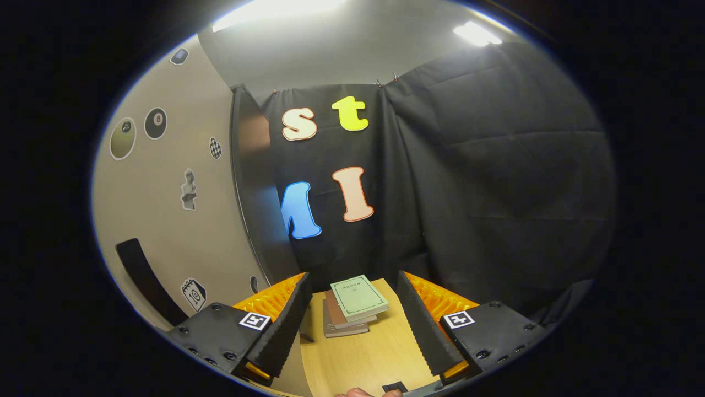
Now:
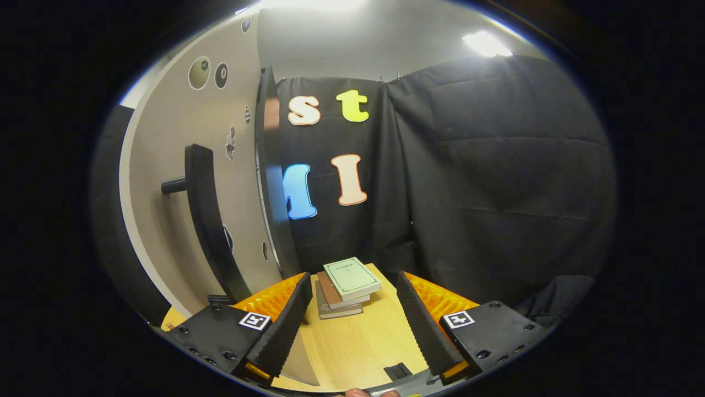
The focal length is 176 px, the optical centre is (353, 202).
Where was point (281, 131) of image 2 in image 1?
[274, 150]
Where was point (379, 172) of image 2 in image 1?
[385, 183]
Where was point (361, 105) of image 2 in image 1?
[359, 111]
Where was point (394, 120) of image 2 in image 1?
[396, 125]
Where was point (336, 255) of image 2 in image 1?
[344, 274]
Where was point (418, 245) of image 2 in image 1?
[432, 257]
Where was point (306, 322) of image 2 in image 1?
[311, 339]
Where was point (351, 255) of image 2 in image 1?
[359, 273]
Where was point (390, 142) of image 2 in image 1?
[393, 149]
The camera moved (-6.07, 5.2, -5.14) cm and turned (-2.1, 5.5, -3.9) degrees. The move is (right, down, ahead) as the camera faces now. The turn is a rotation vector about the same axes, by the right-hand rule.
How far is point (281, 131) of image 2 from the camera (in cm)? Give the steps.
Same point in image 1: (274, 150)
Lens distortion: too large to triangulate
Depth by eye ~ 81.0 cm
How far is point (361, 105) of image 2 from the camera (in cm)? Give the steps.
Same point in image 1: (359, 111)
Lens distortion: too large to triangulate
Depth by eye ~ 99.5 cm
